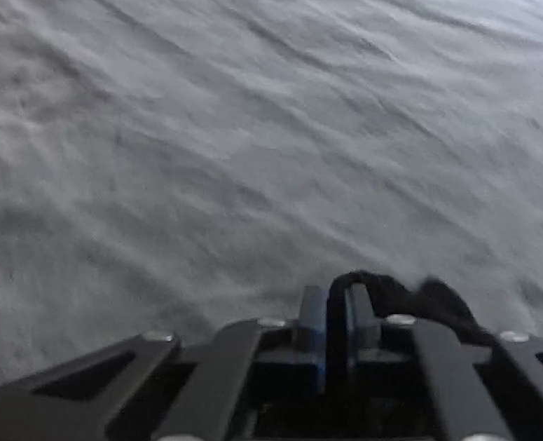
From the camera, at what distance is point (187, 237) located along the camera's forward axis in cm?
18.4

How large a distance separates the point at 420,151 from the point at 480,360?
19.7 centimetres

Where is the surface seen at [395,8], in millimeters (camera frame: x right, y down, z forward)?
(99, -171, 391)

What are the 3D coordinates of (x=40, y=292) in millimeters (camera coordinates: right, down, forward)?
(-71, 23, 149)

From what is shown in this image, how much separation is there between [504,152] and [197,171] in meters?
0.208

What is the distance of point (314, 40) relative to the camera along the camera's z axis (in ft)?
1.000

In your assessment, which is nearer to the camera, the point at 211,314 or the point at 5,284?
the point at 5,284

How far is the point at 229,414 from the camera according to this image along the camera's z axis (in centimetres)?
7.2

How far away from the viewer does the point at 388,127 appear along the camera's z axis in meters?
0.275

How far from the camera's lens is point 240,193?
0.206m

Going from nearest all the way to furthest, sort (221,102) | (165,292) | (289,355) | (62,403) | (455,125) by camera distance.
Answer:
(62,403) → (289,355) → (165,292) → (221,102) → (455,125)

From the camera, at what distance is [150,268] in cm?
17.0

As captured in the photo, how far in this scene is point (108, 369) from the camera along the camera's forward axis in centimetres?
8.8

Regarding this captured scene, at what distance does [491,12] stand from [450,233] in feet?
1.246

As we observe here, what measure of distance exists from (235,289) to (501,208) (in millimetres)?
169

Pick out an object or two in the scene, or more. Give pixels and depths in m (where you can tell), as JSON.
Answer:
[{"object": "wide grey-white bed sheet", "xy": [198, 30], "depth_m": 0.265}, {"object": "black garment", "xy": [433, 300]}]

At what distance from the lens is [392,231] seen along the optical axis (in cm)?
22.4

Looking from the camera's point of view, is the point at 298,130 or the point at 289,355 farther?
the point at 298,130
